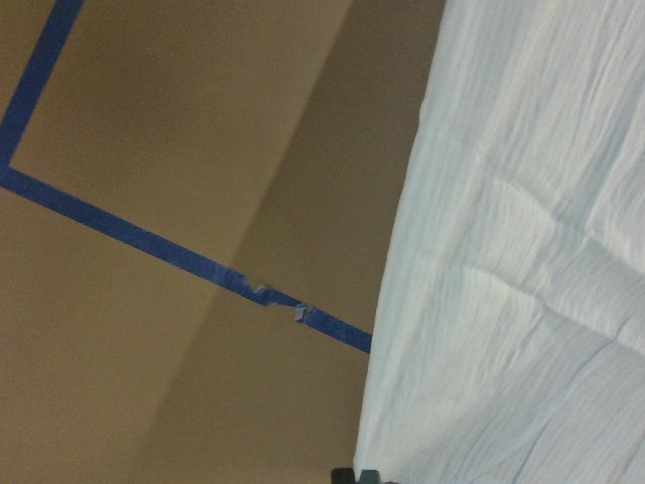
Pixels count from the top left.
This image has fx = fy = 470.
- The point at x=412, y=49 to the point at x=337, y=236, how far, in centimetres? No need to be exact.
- 10 cm.
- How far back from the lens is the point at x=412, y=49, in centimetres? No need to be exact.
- 24 cm.
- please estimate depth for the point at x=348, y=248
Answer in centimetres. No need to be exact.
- 25 cm.
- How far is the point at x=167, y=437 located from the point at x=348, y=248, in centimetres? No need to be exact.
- 14 cm.
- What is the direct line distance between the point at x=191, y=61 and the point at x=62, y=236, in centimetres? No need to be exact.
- 10 cm.
